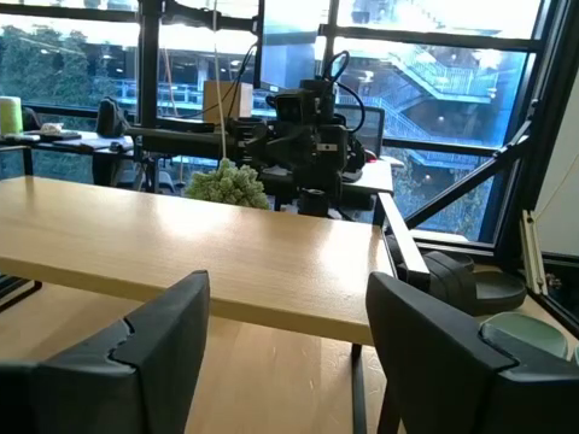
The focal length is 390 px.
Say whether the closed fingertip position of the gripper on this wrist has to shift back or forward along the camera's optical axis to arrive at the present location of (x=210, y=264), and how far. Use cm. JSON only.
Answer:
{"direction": "forward", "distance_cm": 15.3}

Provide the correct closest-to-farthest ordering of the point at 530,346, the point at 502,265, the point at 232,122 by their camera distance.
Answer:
the point at 530,346 → the point at 502,265 → the point at 232,122

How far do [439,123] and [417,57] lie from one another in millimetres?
514

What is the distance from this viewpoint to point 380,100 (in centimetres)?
304.2

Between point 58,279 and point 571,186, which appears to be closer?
point 58,279

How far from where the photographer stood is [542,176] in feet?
2.30

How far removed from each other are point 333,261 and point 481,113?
3.15 m

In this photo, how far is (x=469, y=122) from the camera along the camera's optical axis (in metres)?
3.03

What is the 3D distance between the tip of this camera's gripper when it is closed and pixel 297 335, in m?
0.36

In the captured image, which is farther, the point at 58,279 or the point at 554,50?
the point at 554,50

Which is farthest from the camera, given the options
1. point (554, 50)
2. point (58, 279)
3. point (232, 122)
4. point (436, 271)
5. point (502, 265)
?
point (232, 122)

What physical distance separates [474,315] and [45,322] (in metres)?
0.56

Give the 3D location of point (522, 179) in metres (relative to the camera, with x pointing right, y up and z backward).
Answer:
(0.399, 0.065, -0.705)

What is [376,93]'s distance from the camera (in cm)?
303.5

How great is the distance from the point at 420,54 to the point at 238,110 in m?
2.15

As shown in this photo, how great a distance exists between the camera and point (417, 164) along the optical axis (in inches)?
123.98

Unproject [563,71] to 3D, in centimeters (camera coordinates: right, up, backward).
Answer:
(42.9, 22.8, -65.0)

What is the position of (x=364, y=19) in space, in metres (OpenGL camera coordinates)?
(0.522, 1.386, -2.799)

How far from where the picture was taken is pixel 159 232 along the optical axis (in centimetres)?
31.1

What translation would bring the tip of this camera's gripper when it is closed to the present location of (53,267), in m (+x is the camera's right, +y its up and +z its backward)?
(-0.147, -0.011, -0.120)

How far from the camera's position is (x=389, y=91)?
3.02 m

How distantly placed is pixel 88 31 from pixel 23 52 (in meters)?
0.57

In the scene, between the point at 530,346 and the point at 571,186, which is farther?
the point at 571,186

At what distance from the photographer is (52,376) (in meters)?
0.04

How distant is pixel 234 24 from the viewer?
1.17 m

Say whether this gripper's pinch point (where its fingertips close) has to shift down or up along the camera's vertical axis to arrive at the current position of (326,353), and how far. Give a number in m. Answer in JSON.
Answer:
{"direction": "down", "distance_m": 0.128}

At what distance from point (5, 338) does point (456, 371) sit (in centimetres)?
44.8
